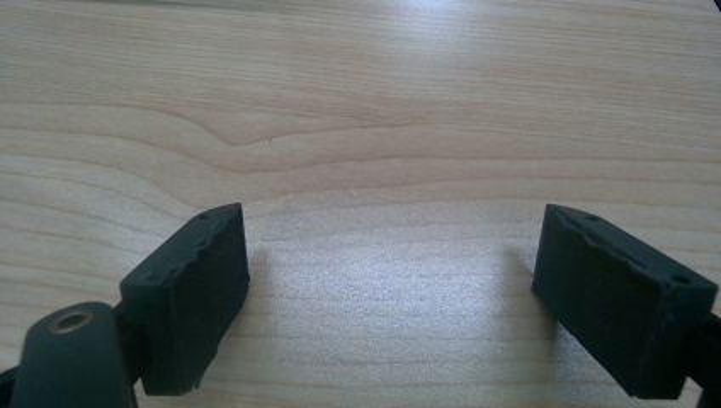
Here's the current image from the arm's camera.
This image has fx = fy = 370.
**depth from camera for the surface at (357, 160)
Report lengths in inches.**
4.8 in

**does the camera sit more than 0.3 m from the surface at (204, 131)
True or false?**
false

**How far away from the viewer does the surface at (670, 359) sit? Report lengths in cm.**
6.0 cm

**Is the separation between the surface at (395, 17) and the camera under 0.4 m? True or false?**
true

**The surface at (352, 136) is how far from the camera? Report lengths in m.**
0.127 m

